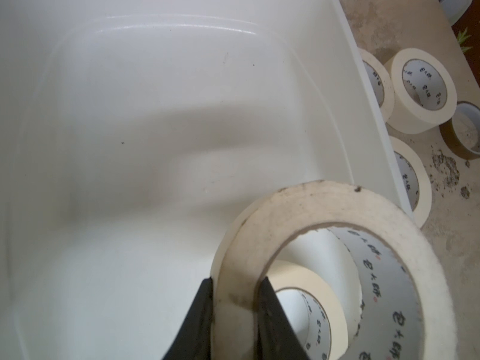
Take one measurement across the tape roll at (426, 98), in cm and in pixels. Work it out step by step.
True span: about 12.2 cm
Edges: (418, 49), (423, 131)
Apparent span = sqrt((423 - 418)^2 + (131 - 49)^2) = 82 px
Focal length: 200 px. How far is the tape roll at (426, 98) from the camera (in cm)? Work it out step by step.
Depth = focal length * true span / apparent span = 200 * 12.2 / 82 = 29.8 cm
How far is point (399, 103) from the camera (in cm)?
28.3
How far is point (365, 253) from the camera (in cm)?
10.8
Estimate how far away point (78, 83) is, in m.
0.230
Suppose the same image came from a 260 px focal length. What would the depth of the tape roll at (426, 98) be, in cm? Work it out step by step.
Depth = focal length * true span / apparent span = 260 * 12.2 / 82 = 38.7 cm
